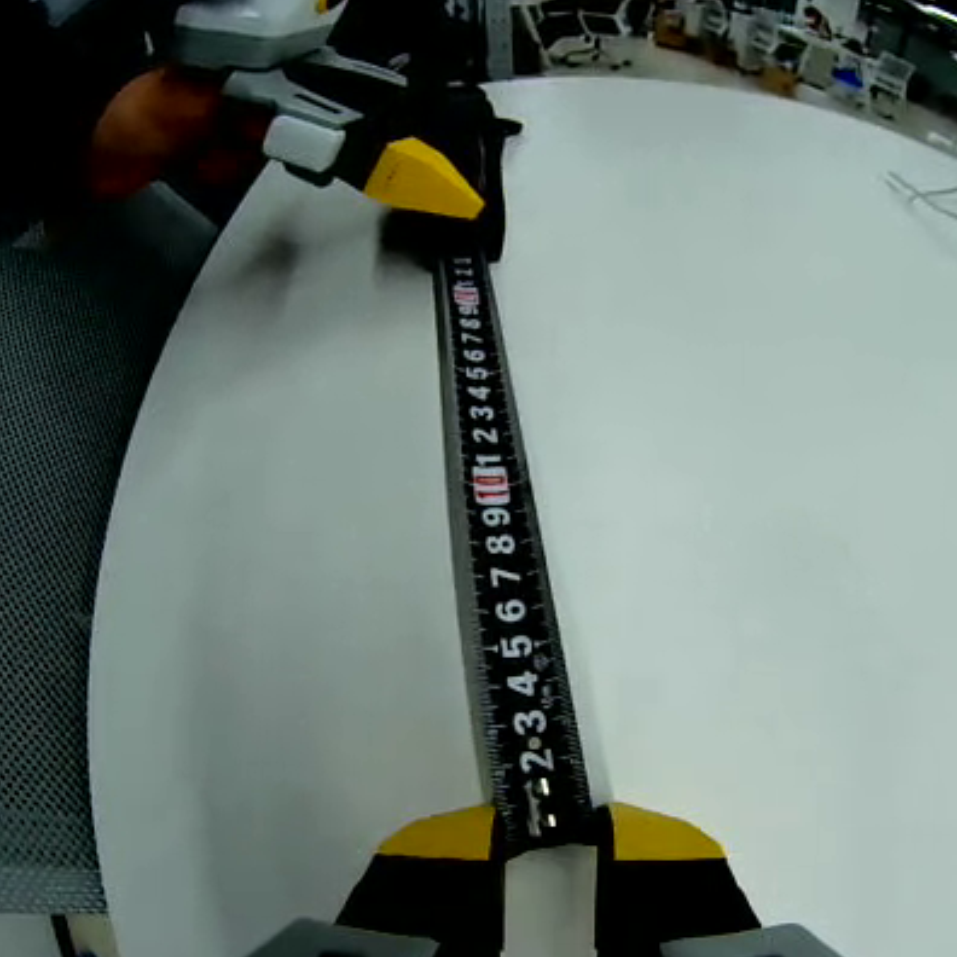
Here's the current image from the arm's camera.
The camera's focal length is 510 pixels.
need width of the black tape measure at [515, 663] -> 2.4 cm
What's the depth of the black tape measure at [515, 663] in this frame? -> 12.4 cm
